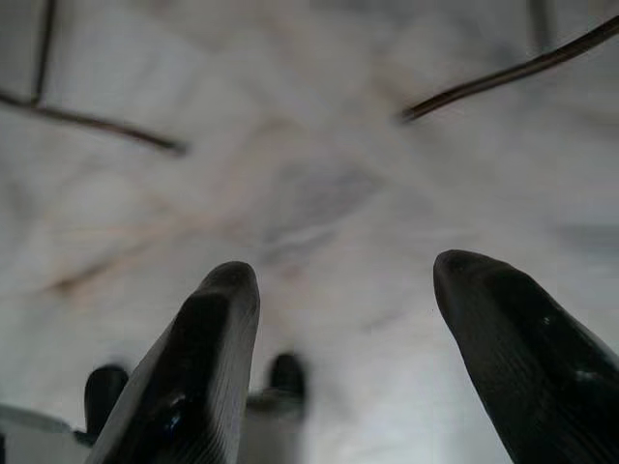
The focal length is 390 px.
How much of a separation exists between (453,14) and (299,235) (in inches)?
20.82

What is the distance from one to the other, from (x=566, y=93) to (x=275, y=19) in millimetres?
578

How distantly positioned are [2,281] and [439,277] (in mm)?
859

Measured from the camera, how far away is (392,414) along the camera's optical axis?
1.757 ft

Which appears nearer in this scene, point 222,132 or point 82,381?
point 82,381

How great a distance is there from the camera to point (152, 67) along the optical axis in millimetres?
775

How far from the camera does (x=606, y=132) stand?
0.735 meters

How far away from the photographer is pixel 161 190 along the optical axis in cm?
71.7

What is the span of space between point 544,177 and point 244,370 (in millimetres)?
799

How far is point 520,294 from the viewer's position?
0.070 metres

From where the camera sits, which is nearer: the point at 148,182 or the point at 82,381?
the point at 82,381

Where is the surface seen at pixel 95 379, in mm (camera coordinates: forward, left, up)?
(600, 329, -230)

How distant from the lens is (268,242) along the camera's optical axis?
65.2 centimetres

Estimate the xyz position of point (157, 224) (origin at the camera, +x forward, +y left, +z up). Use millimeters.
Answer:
(702, 274, 9)

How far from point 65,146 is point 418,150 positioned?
2.206 feet

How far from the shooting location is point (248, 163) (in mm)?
721

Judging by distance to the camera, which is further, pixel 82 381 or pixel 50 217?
pixel 50 217

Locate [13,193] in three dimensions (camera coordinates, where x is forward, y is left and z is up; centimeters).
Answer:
(74.5, 56.7, 6.9)

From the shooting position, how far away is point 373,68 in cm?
75.0

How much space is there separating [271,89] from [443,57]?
0.335 metres

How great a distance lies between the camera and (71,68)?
2.588 ft
